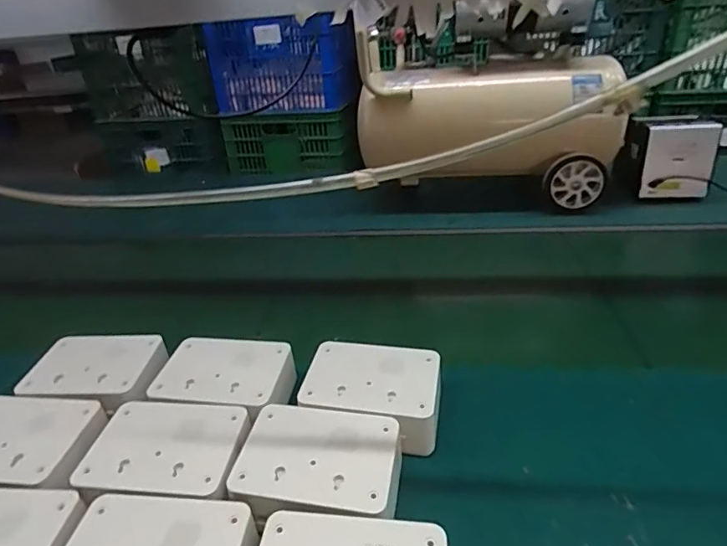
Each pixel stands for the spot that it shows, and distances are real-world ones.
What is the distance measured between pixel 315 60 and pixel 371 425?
1331 millimetres

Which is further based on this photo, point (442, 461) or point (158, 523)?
point (442, 461)

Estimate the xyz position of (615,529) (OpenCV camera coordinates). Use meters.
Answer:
(0.209, 0.213, 0.426)

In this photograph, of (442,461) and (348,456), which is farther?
(442,461)

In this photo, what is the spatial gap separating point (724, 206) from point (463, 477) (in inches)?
31.96

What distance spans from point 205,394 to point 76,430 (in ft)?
0.410

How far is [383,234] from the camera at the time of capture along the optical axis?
3.158 feet

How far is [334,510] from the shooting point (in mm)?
398

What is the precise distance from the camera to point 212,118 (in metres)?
1.579

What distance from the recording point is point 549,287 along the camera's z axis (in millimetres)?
787

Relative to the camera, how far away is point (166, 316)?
0.838 m

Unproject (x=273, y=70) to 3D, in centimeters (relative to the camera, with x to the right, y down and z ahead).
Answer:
(-29.1, -64.6, 155.0)

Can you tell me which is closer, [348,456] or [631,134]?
[348,456]

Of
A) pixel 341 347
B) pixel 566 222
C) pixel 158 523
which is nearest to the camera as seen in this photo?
pixel 158 523

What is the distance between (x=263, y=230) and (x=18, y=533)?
0.687 meters

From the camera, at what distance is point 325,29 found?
4.484 ft

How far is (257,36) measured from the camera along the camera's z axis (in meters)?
1.522

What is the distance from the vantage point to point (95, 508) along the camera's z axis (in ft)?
1.319

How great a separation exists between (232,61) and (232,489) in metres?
1.478

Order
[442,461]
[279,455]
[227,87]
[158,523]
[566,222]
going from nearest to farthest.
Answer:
[158,523], [279,455], [442,461], [566,222], [227,87]

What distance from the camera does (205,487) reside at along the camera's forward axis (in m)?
0.419

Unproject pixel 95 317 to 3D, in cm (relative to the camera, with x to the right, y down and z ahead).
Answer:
(-44.8, 7.4, 80.5)

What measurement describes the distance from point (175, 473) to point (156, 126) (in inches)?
57.14
